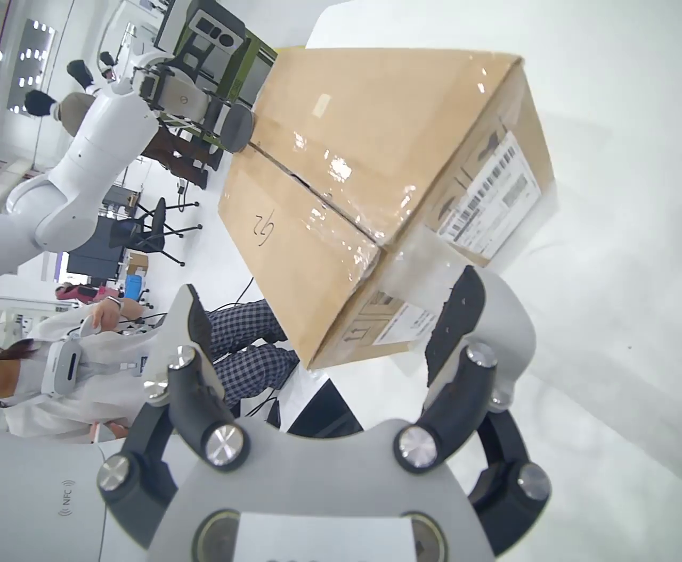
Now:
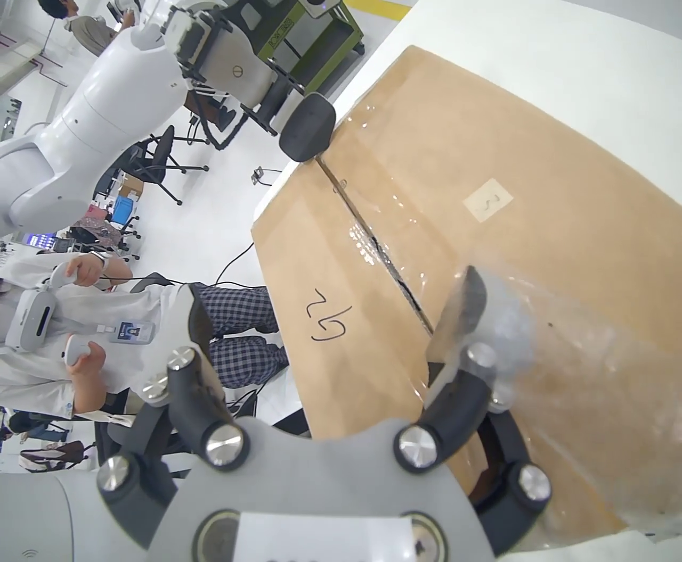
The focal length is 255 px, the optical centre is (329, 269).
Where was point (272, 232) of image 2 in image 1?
[228, 202]
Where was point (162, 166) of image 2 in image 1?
[160, 235]
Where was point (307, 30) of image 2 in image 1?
[258, 86]
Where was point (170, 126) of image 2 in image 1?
[161, 199]
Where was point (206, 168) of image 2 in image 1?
[200, 226]
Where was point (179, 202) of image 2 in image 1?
[182, 263]
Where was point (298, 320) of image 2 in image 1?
[249, 241]
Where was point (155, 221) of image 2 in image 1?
[164, 288]
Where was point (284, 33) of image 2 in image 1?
[237, 93]
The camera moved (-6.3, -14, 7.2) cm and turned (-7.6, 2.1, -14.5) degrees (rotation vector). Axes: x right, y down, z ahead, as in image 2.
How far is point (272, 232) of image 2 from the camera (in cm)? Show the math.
Match in image 1: (228, 202)
Lens distortion: small
Without the rotation = (228, 202) rotated by (7.6, -2.1, 14.5) degrees = (237, 137)
Parallax in y = 137 - 232 = -95 px
Pixels from centre = 137 - 269 = -132 px
Depth = (focal length × move down - pixels from centre × move ahead) / parallax = (255 × (-14) - (-132) × 7.2) / (-95) = (-3570 - (-950.4)) / (-95) = -2619.6 / (-95) = 27.6 cm
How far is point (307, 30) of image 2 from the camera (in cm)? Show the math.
Match in image 1: (258, 86)
Lens distortion: too large to triangulate
Depth ≈ 145.5 cm
